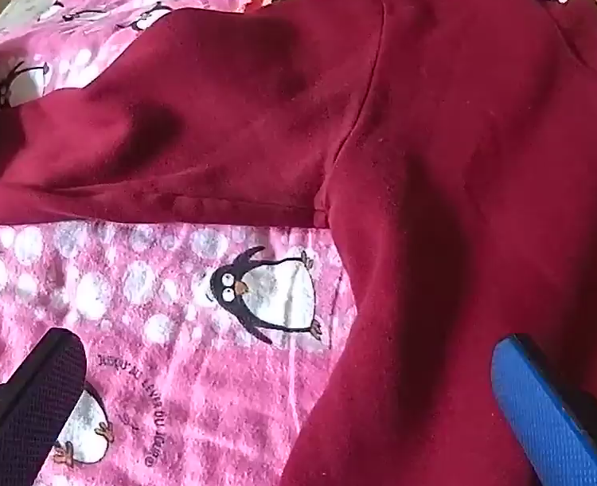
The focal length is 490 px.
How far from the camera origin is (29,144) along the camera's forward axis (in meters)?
0.272

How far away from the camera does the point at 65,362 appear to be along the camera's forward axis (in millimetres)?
97

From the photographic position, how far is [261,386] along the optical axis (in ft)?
0.668

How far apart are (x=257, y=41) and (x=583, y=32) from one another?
0.695 ft

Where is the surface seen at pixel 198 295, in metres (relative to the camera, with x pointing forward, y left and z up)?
(0.228, 0.047, -0.025)

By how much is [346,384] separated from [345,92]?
0.488 feet

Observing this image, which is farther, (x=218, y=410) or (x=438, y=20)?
(x=438, y=20)

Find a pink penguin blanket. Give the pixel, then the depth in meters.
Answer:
(152, 321), 0.219 meters

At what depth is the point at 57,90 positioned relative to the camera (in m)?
0.284

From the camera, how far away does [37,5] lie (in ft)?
1.712

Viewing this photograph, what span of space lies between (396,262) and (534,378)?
0.374ft

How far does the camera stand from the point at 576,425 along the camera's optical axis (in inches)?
2.91

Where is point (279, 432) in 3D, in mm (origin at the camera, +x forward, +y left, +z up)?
(193, 7, -79)

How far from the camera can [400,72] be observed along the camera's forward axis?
0.255 m

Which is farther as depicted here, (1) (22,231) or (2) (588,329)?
(1) (22,231)

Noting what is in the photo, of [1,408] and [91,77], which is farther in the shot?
[91,77]

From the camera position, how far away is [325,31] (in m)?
0.275

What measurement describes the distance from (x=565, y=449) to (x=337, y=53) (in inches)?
9.51
